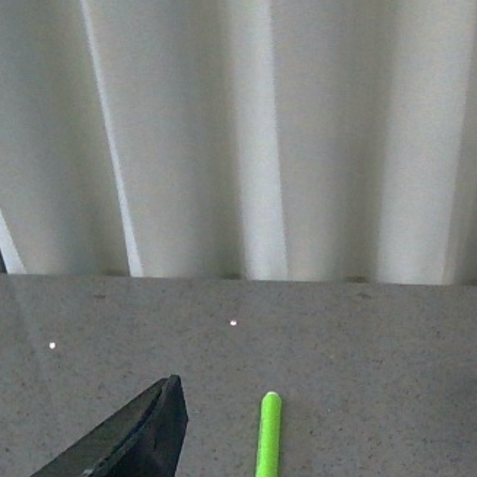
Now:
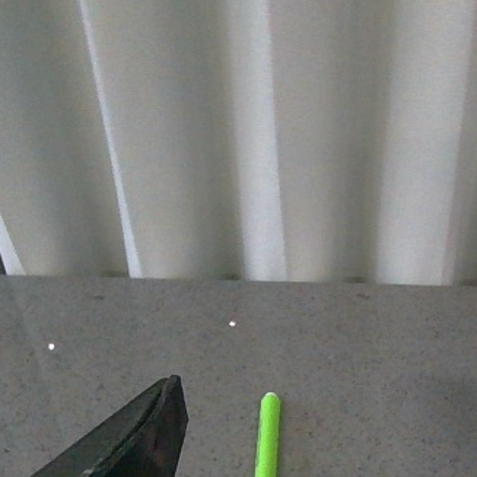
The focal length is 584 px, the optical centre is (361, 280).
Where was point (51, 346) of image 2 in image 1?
[52, 345]
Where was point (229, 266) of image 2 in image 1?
[230, 265]
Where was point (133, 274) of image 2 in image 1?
[134, 274]
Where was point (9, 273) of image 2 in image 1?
[10, 272]
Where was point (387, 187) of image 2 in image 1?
[388, 186]
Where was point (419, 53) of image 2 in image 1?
[420, 52]
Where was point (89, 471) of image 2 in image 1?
on the gripper
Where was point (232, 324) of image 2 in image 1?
[233, 323]
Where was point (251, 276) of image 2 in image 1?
[252, 275]
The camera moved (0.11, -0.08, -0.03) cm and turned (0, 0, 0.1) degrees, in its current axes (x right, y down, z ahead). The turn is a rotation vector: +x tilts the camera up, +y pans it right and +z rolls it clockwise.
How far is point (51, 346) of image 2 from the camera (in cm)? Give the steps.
Same point in image 1: (52, 345)
Lens distortion: small
Without the rotation = (52, 345) rotated by (0, 0, -0.1) degrees = (52, 346)
Parallax in x = 52 - 51 = 1 px, too small to triangulate
Depth ≈ 54.4 cm
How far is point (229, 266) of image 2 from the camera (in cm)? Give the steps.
Same point in image 1: (230, 265)
Lens distortion: small
Without the rotation = (230, 265) rotated by (0, 0, -0.1) degrees = (230, 265)
Parallax in x = 230 - 229 = 1 px, too small to triangulate
Depth ≈ 68.8 cm
